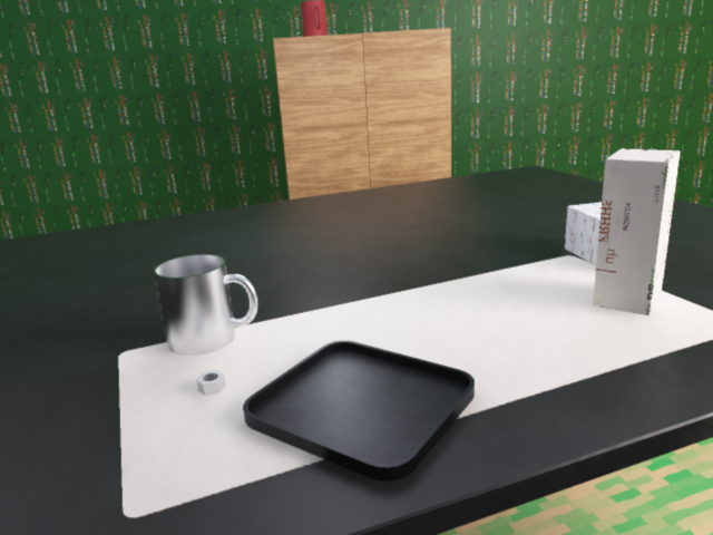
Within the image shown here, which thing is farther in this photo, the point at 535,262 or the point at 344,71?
the point at 344,71

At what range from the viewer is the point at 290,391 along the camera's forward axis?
0.59m

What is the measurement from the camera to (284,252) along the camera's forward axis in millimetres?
1038

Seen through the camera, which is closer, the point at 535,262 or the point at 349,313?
the point at 349,313

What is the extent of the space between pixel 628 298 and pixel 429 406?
0.33 m

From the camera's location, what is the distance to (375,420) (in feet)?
1.75

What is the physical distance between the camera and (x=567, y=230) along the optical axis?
0.95 metres

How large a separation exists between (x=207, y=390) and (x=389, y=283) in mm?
353

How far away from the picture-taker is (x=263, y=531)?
422mm

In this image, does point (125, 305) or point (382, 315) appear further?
point (125, 305)

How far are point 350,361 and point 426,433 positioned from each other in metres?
0.15

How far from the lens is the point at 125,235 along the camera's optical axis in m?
1.21

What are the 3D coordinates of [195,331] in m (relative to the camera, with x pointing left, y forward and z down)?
(0.189, 0.674, 0.075)

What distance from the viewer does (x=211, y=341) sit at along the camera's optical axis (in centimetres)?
68.4

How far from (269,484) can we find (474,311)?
383mm

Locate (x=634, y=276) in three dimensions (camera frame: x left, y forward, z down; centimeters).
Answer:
(-34.3, 70.7, 1.2)

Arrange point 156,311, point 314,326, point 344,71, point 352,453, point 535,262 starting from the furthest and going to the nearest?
point 344,71, point 535,262, point 156,311, point 314,326, point 352,453

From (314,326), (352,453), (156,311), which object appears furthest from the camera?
(156,311)

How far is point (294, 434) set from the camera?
0.51 m

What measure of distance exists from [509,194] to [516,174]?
23.7 cm

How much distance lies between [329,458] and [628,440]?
0.26 metres

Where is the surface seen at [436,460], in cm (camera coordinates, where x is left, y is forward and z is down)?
(-6.7, 48.3, 16.3)

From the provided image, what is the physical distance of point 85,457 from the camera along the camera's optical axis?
1.691 feet
